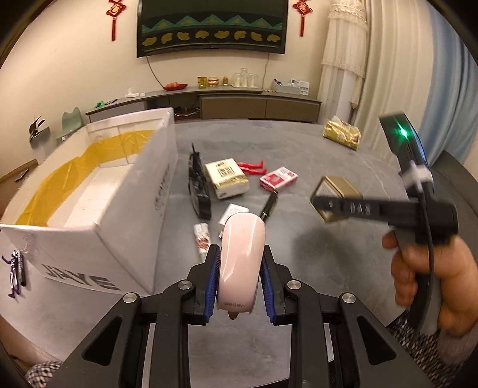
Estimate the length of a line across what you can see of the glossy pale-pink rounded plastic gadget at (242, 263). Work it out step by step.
Physical span ≈ 2.1 cm
Endpoints: (220, 260), (260, 267)
Span in the image = √((260 - 220)² + (267 - 260)²) = 41 px
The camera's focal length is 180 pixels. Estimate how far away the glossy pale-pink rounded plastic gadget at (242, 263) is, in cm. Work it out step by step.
Distance from the camera = focal length × physical span / span in the image = 180 × 2.1 / 41 = 9.2 cm
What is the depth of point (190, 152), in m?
0.421
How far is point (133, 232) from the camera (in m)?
0.150
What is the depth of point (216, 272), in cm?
9.4
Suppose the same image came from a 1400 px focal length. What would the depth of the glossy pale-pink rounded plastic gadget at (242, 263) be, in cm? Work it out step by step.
Distance from the camera = focal length × physical span / span in the image = 1400 × 2.1 / 41 = 71.7 cm
